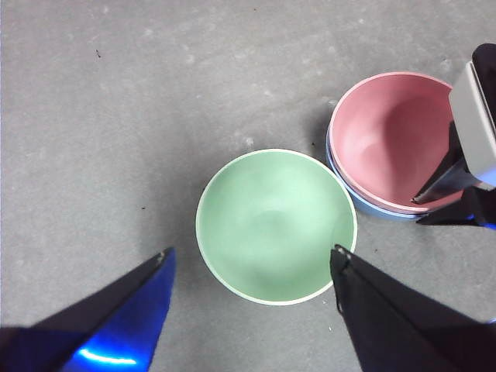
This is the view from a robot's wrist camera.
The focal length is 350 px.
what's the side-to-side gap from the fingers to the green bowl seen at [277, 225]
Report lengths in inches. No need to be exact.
1 inch to the right
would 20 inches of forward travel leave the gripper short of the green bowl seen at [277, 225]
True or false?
False
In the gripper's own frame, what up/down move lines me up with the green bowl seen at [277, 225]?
4.3 inches down
